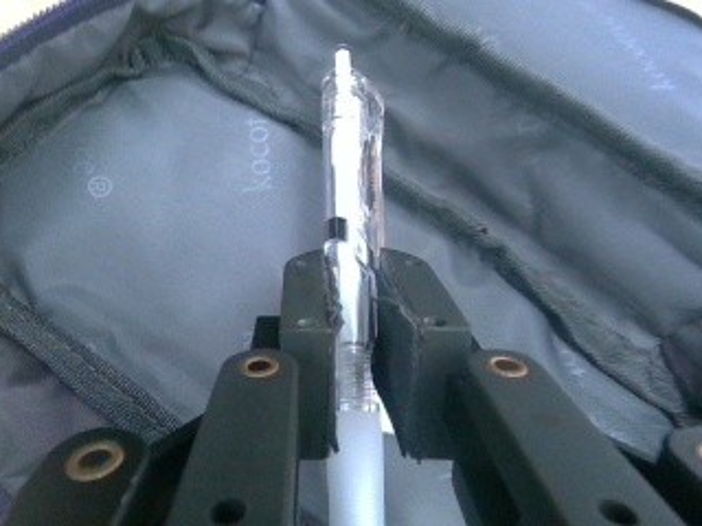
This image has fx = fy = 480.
Along the viewing direction, how far away is the spot at x=172, y=296?
A) 121 mm
B) 172 mm
C) 243 mm
-> A) 121 mm
depth of the spot at x=466, y=136
A) 137 mm
B) 275 mm
-> A) 137 mm
the spot at x=273, y=393 vs the spot at x=62, y=161, which is further away
A) the spot at x=62, y=161
B) the spot at x=273, y=393
-> A) the spot at x=62, y=161
Distance between the spot at x=341, y=167 and the spot at x=273, y=393 please
A) 23 mm
B) 80 mm
C) 52 mm
D) 35 mm
-> C) 52 mm
Given the spot at x=102, y=351 and the spot at x=233, y=147, return the one closer to the camera.
A) the spot at x=102, y=351
B) the spot at x=233, y=147
-> A) the spot at x=102, y=351
Find the distance between the spot at x=102, y=351 and the spot at x=172, y=296.
A) 130 mm
B) 71 mm
C) 21 mm
D) 39 mm
-> C) 21 mm
